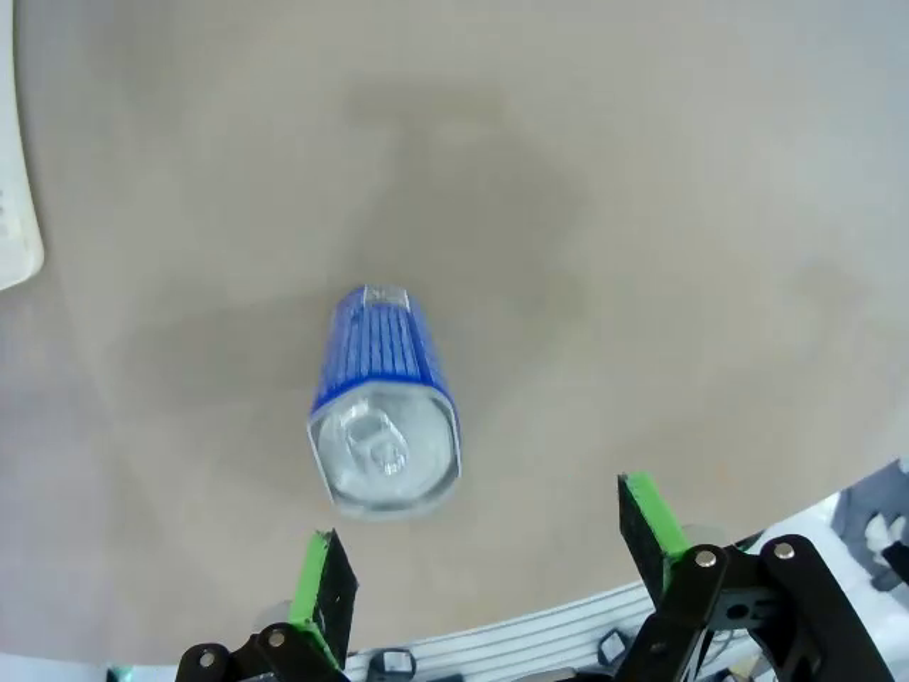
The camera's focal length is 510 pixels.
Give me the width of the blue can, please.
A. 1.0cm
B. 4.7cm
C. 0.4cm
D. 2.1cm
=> B. 4.7cm
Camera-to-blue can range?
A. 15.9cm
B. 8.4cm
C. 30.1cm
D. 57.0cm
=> A. 15.9cm
